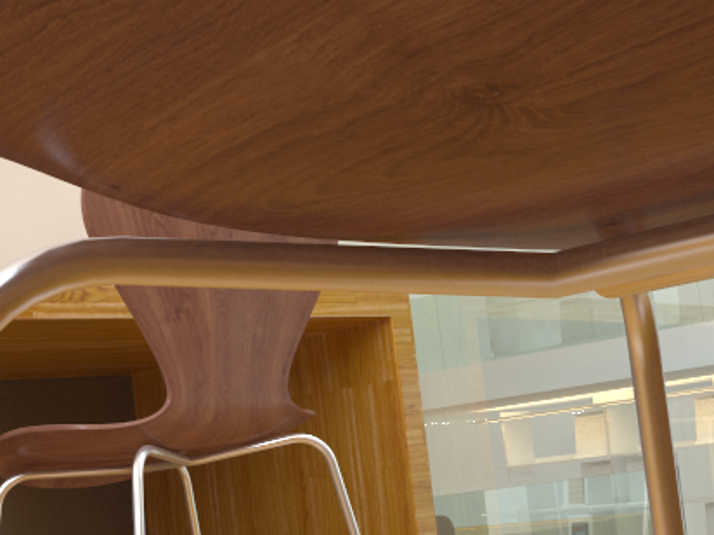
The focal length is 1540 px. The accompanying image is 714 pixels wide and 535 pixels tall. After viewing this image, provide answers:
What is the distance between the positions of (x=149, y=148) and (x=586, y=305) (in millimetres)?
2164

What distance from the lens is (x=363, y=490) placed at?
2.58m

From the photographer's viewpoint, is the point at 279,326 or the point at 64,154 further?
the point at 279,326

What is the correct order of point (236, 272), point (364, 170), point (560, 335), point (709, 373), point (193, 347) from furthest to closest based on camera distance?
point (560, 335)
point (709, 373)
point (193, 347)
point (236, 272)
point (364, 170)

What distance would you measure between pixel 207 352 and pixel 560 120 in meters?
1.51

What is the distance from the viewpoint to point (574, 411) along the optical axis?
2440 millimetres

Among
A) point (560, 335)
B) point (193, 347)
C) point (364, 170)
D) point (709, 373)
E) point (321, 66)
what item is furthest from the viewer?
point (560, 335)

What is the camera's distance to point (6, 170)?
9.54m

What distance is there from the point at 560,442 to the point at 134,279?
213cm

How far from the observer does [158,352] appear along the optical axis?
174cm

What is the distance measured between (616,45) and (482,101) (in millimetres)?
29

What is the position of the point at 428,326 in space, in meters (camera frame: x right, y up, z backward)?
(0.12, -0.10, -2.64)

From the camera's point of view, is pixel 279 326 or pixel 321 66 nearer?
pixel 321 66

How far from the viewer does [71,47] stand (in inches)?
11.1

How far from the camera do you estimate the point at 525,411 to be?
2.50 m

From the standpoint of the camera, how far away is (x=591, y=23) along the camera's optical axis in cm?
25

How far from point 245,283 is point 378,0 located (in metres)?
0.15

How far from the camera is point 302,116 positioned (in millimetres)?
287

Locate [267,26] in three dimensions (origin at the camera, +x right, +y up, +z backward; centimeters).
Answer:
(-1, 4, -26)

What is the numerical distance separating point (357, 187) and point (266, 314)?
4.99 feet

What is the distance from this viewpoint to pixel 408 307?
2.57m

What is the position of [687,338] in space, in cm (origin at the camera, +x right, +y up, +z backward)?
(50, -11, -232)

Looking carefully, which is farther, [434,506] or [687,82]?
[434,506]
